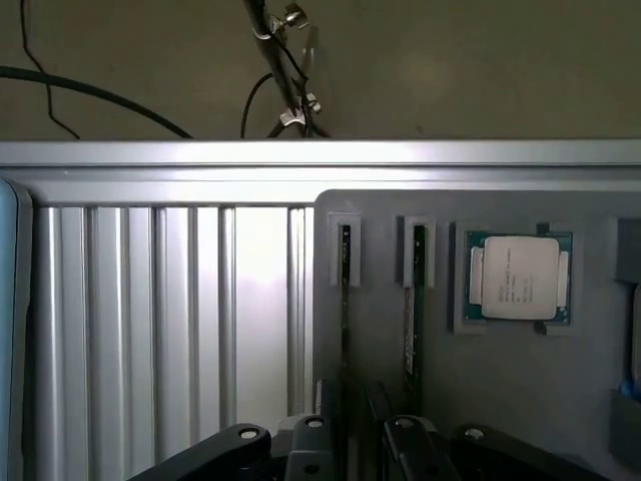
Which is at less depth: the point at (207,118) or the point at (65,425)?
the point at (65,425)

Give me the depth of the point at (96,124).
1.099 m

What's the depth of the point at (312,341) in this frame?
0.218 m

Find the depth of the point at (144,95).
1.093 m

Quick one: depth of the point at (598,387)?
0.211 m

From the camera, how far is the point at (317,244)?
0.216 m

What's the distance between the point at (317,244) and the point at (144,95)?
1.087 m

